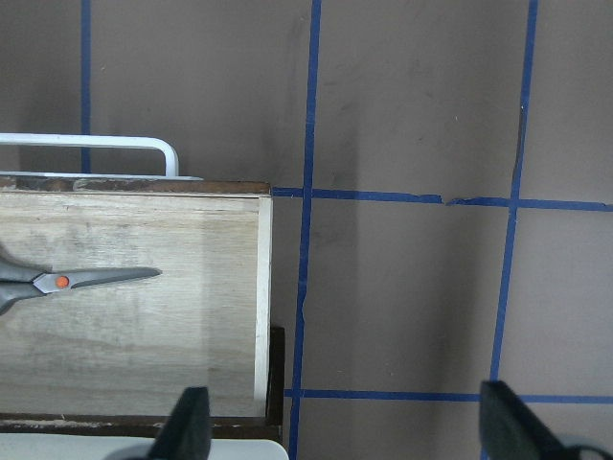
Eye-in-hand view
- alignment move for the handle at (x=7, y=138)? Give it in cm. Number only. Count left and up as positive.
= +24.6, +11.0
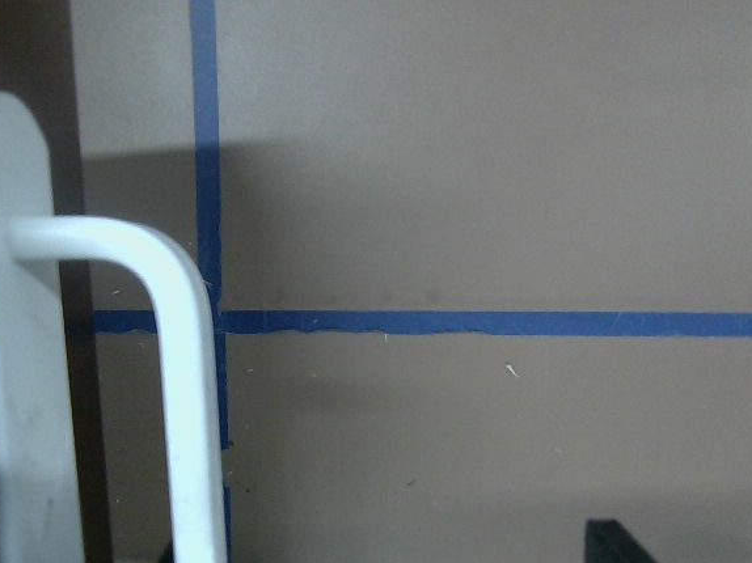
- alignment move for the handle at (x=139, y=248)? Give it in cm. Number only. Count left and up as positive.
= +4.7, +7.5
